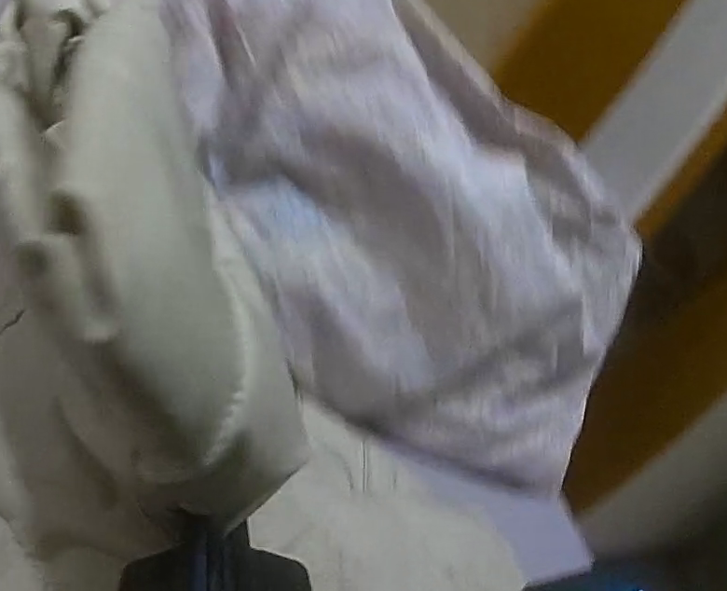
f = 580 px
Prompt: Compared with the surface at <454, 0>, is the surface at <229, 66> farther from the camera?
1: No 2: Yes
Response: 1

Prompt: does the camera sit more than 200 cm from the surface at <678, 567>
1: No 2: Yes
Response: 2

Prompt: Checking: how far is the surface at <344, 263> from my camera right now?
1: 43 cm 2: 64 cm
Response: 1

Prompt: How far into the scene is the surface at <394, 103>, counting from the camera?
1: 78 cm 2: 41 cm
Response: 2

